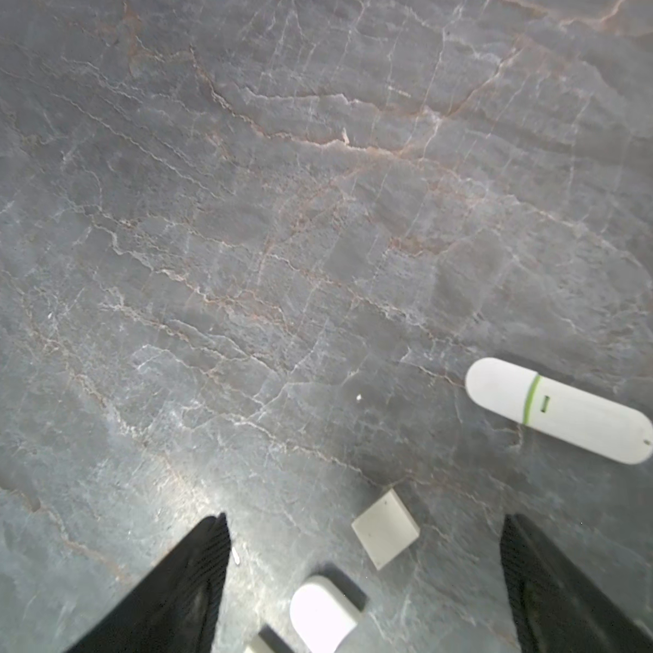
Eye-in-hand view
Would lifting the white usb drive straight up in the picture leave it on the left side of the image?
No.
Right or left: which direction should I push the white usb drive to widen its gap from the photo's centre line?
Right.
